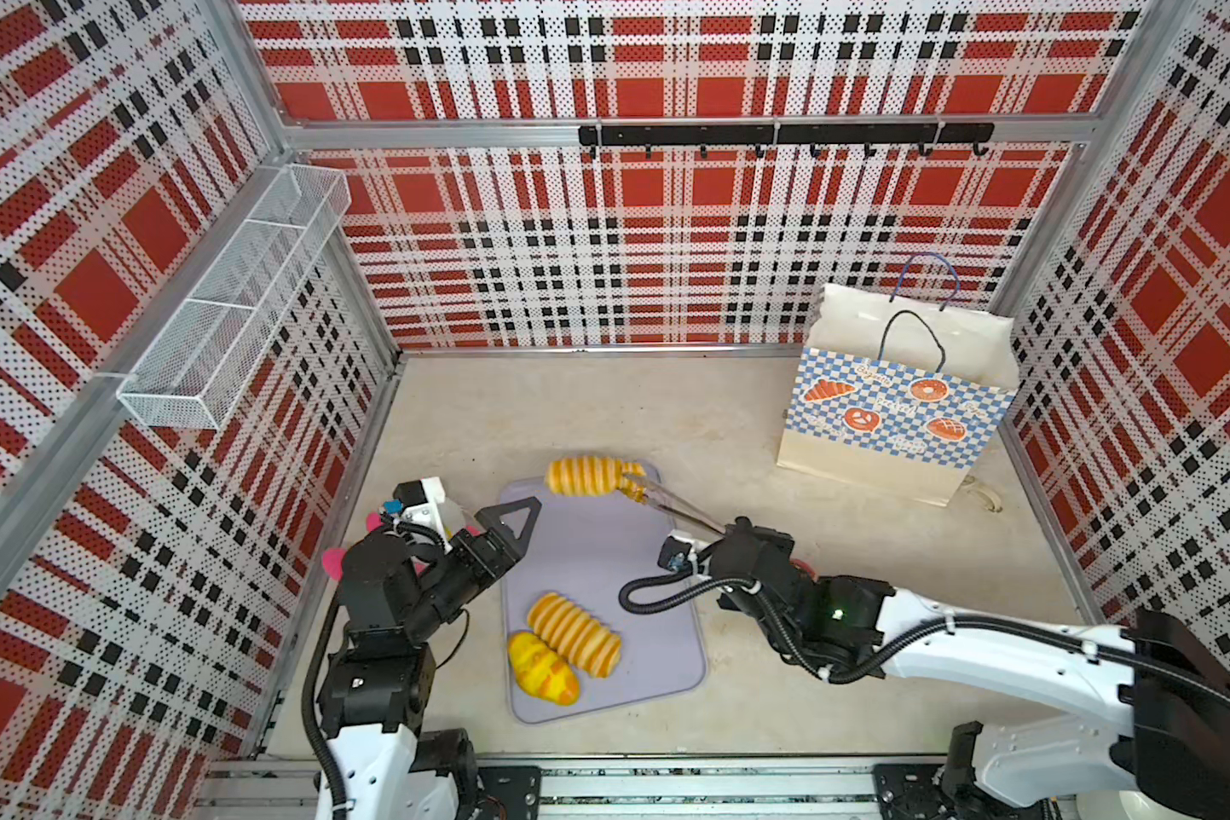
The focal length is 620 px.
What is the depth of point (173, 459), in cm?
72.9
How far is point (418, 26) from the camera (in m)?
0.819
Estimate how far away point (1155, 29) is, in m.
0.799
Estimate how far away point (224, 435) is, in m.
0.810
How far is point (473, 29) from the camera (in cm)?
82.0
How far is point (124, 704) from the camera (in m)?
0.658
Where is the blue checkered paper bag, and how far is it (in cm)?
(898, 390), 86.5 cm
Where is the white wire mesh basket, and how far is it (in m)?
(193, 375), 0.692 m
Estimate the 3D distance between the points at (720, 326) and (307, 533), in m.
0.820
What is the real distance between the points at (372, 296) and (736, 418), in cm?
71.1
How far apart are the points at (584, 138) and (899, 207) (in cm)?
52.9
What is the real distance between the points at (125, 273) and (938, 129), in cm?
102.4
